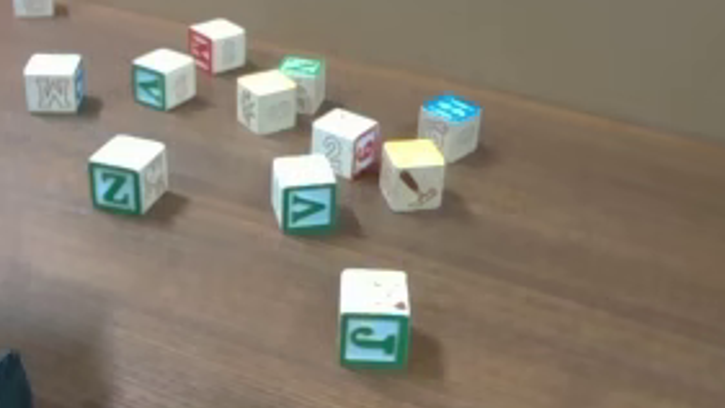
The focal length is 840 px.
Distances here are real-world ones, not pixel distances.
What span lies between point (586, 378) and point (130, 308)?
209 millimetres

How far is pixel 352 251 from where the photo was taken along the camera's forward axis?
44.7 cm

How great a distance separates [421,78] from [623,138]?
0.162m

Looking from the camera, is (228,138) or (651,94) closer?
(228,138)

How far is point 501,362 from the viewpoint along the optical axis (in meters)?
0.382

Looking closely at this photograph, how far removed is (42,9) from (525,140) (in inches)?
16.44

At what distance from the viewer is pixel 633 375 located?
37.9 centimetres

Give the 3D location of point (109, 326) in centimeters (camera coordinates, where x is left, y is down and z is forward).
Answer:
(11.1, 5.3, 39.0)

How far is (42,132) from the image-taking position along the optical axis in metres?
0.538

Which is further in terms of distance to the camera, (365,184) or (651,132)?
(651,132)

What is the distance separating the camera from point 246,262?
436 mm

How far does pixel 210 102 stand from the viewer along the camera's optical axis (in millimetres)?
586

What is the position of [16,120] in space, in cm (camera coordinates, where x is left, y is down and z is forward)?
(21.8, -5.5, 54.9)

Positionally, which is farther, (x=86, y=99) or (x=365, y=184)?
(x=86, y=99)

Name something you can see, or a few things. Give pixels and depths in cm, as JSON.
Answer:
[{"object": "green-edged cube", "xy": [370, 313], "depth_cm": 36.1}]

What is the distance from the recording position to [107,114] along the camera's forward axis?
1.848 ft

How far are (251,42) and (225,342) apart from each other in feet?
1.181

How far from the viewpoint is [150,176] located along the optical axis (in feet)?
1.522
